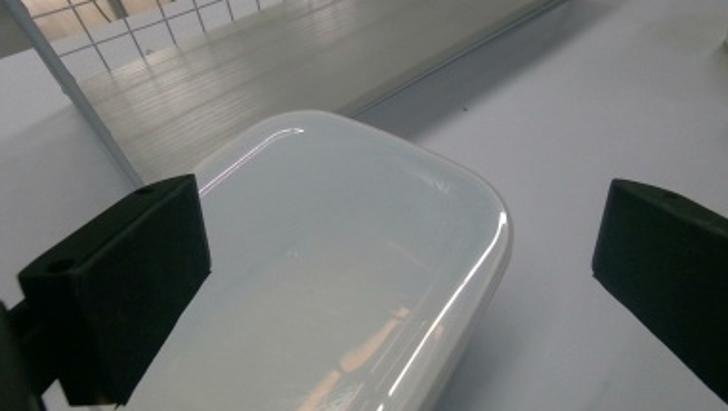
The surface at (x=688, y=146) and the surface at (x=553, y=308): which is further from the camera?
the surface at (x=688, y=146)
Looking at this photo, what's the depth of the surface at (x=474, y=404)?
about 0.157 m
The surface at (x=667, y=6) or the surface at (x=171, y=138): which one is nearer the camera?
the surface at (x=171, y=138)
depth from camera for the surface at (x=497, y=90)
about 0.284 m
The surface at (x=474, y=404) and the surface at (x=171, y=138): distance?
about 0.213 m
